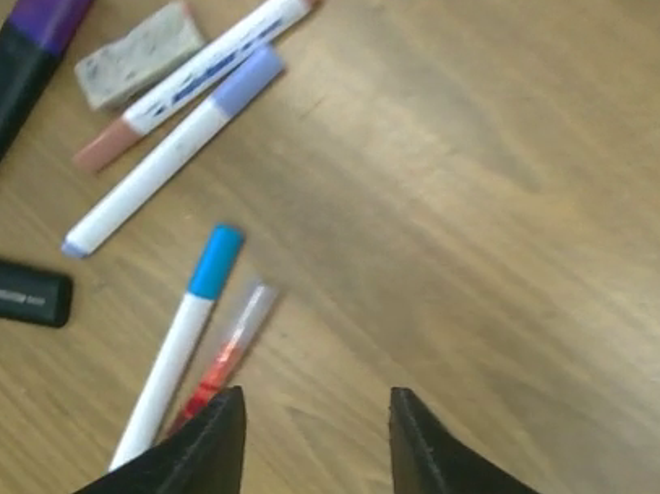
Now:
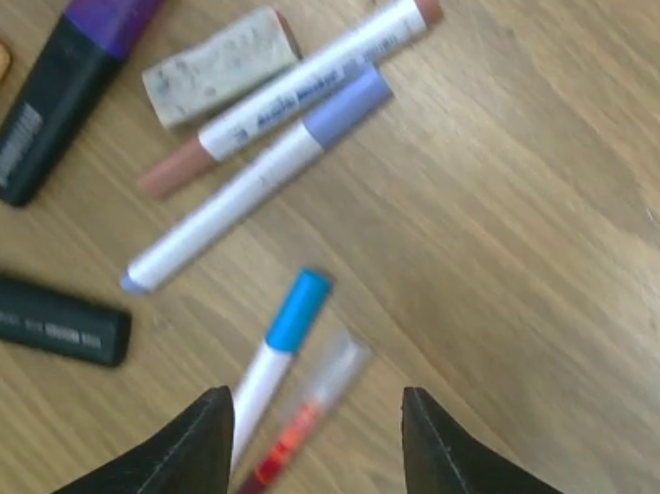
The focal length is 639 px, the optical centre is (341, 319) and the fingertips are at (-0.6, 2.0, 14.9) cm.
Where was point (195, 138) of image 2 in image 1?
[121, 116]
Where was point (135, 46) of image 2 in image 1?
[70, 44]
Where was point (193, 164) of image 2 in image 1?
[120, 138]
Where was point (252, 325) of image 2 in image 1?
[178, 279]
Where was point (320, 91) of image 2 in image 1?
[224, 68]
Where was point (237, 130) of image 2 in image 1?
[157, 106]
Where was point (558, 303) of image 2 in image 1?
[437, 236]
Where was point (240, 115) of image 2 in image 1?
[158, 93]
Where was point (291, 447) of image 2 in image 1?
[213, 385]
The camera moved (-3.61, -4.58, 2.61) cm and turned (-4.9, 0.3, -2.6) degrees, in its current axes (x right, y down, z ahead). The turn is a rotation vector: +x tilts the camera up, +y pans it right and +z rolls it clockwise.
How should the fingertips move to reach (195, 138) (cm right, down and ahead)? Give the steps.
Match in image 1: (121, 116)
Lens distortion: small
Without the rotation = (121, 116) rotated by (4.9, -0.3, 2.6) degrees = (121, 43)
Parallax in y = 43 - 138 = -95 px
Pixels from centre = 43 - 319 = -276 px
Depth = (focal length * move down - pixels from centre * move ahead) / parallax = (639 * (-4.58) - (-276) * 2.61) / (-95) = (-2926.62 - (-720.36)) / (-95) = -2206.26 / (-95) = 23.2 cm
Right of the camera = (x - centre x) * depth / focal length = (195 - 341) * 23.2 / 639 = -5.3 cm
Down from the camera = (y - centre y) * depth / focal length = (138 - 319) * 23.2 / 639 = -6.6 cm
From the fingertips = (right, down, depth) - fingertips = (-5.3, -6.6, 23.2) - (-0.6, 2.0, 14.9) = (-4.7, -8.6, 8.3) cm
Would the fingertips close on that exact spot? no
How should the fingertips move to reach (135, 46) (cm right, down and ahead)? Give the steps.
Match in image 1: (70, 44)
Lens distortion: small
Without the rotation = (70, 44) rotated by (4.9, -0.3, 2.6) degrees = (69, -37)
Parallax in y = -37 - 46 = -83 px
Pixels from centre = -37 - 319 = -356 px
Depth = (focal length * move down - pixels from centre * move ahead) / parallax = (639 * (-4.58) - (-356) * 2.61) / (-83) = (-2926.62 - (-929.16)) / (-83) = -1997.46 / (-83) = 24.1 cm
Right of the camera ≈ -7.9 cm
Down from the camera ≈ -10.4 cm
From the fingertips = (right, down, depth) - fingertips = (-7.9, -10.4, 24.1) - (-0.6, 2.0, 14.9) = (-7.3, -12.4, 9.2) cm
Would the fingertips close on that exact spot? no
